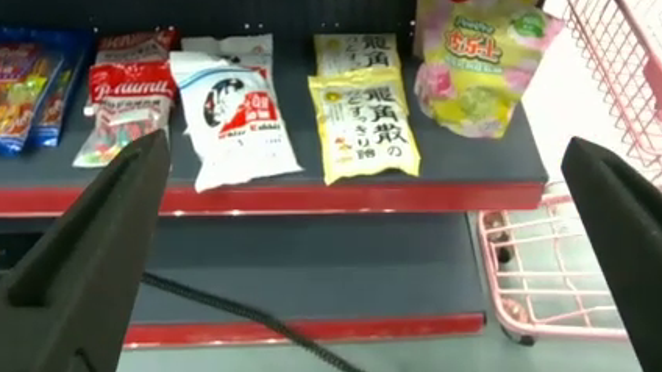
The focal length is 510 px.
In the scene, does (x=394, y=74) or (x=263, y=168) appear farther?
(x=394, y=74)

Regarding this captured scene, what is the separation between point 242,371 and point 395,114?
616 mm

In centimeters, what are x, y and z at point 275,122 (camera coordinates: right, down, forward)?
(-7.1, -8.3, 66.8)

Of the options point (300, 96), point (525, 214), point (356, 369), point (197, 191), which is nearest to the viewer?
point (197, 191)

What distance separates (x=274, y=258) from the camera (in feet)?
3.35

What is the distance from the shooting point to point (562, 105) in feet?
4.68

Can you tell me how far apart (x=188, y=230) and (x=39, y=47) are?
0.45 m

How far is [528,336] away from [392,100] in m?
0.59

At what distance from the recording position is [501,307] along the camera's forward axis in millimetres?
959

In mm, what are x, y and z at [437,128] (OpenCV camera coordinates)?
(153, -81, 723)

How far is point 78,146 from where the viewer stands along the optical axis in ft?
2.28

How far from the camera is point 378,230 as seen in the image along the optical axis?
105.2 cm

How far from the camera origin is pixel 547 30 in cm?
58.5

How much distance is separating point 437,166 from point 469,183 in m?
0.05

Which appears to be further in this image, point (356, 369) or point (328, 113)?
point (356, 369)

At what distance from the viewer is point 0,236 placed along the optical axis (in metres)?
1.05

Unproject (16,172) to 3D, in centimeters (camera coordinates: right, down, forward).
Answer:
(-41.1, -1.7, 67.0)

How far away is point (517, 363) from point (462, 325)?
17.2 centimetres

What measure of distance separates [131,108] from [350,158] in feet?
1.00

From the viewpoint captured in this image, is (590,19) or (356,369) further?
(356,369)

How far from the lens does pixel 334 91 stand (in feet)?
2.39

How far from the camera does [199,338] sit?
0.97m

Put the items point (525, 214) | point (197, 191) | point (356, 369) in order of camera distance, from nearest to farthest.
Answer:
point (197, 191)
point (356, 369)
point (525, 214)
